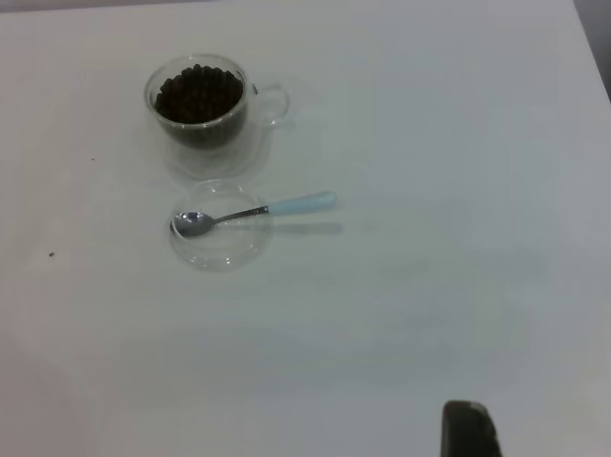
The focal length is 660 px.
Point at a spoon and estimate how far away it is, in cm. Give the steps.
Location: (192, 223)
Opposite edges: (170, 227), (335, 203)
Apparent size = √((335 − 170)² + (227 − 203)²) = 167 px
True size ≈ 14.3 cm
Depth = focal length × true size / apparent size = 660 × 14.3 / 167 = 56.5 cm
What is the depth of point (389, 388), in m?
0.490
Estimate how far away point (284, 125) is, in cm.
63.4
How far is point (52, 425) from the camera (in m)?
0.484
